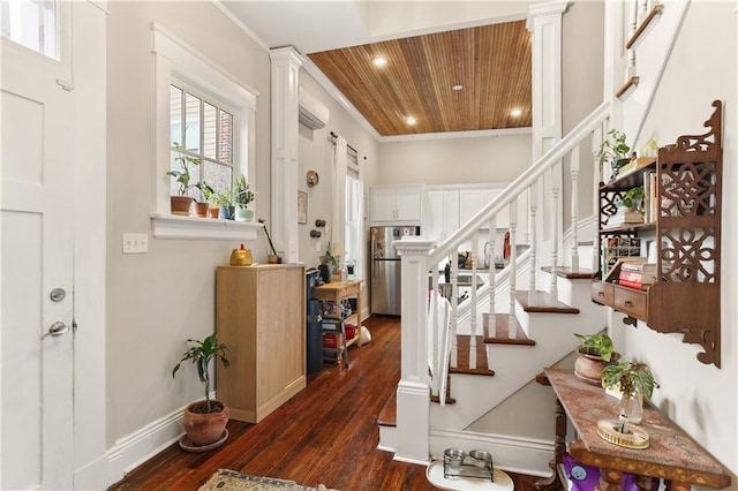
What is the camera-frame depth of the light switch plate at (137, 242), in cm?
203.5
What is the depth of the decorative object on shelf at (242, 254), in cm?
269.1
